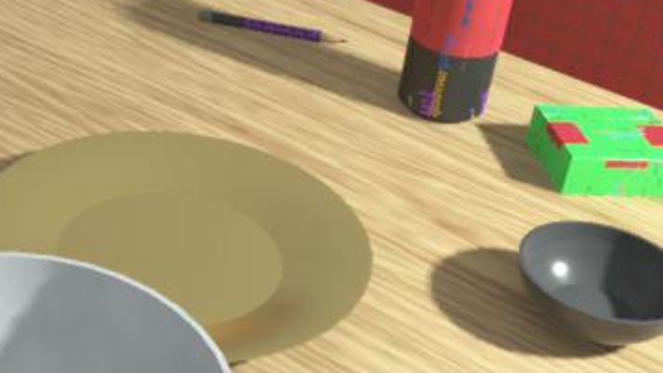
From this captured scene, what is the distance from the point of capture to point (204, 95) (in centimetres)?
86.3

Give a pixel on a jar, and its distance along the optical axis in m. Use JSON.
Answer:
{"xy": [458, 17], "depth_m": 0.831}

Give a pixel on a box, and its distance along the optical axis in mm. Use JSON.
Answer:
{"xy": [608, 152], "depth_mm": 816}

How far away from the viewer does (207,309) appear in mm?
647

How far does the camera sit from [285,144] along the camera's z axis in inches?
32.26

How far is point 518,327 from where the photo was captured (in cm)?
68.5

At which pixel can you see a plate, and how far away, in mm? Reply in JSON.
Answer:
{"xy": [189, 231], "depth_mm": 706}

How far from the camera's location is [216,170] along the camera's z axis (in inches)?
29.69

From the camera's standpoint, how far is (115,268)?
66.4 centimetres

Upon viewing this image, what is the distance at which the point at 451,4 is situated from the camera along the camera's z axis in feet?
2.716

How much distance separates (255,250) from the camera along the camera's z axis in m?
0.701
